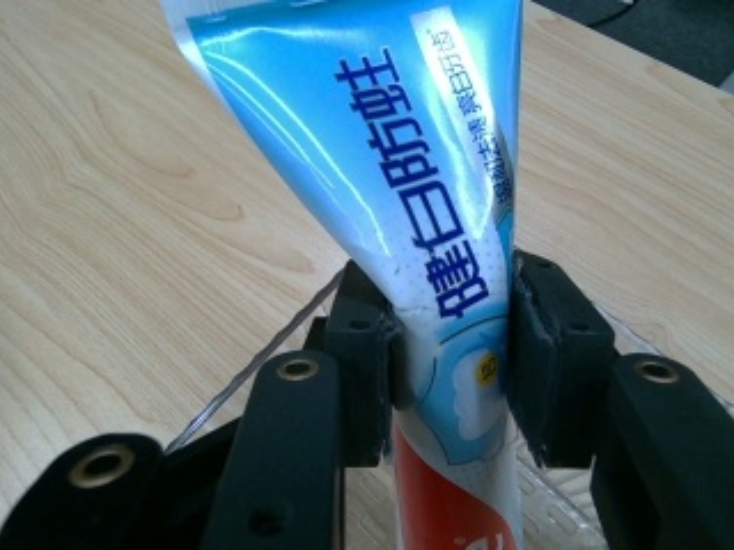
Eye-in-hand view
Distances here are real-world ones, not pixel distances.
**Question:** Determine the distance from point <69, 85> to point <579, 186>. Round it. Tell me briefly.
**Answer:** Approximately 12 in.

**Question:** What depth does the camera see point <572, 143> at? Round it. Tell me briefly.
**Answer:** Depth: 10 in.

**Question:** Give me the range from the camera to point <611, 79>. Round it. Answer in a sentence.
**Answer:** It's 11 in away.

